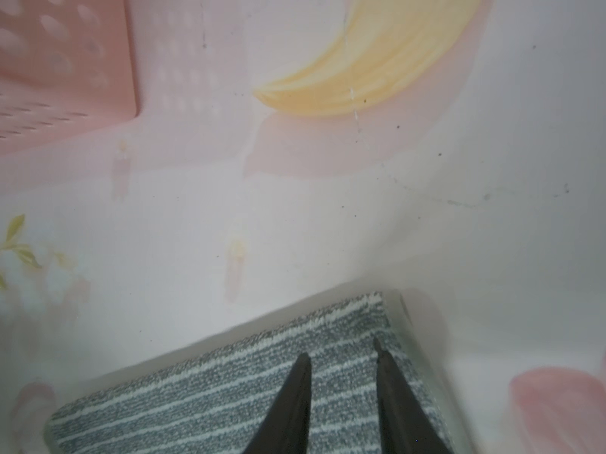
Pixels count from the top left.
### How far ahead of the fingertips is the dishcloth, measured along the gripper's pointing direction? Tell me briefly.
That'd be 0.03 meters.

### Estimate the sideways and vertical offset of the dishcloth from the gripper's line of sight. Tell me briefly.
Jog 0.09 meters left and 0.08 meters down.

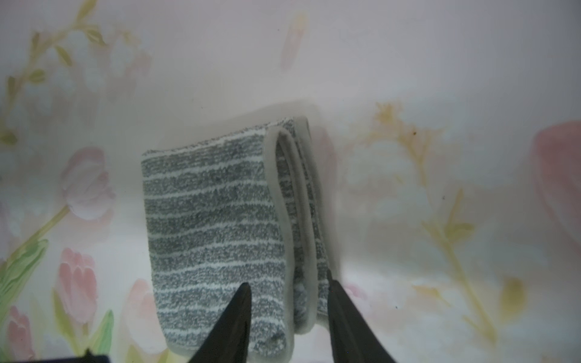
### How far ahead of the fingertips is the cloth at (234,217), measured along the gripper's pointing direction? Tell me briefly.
That'd be 0.05 meters.

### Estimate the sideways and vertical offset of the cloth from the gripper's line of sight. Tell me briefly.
Jog 0.04 meters left and 0.00 meters up.

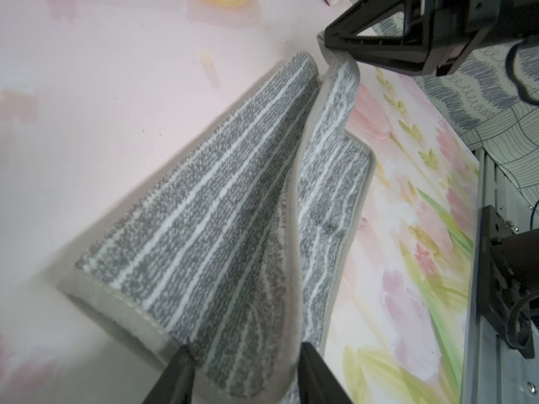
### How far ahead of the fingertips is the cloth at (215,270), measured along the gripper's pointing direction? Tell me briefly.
That'd be 0.04 meters.

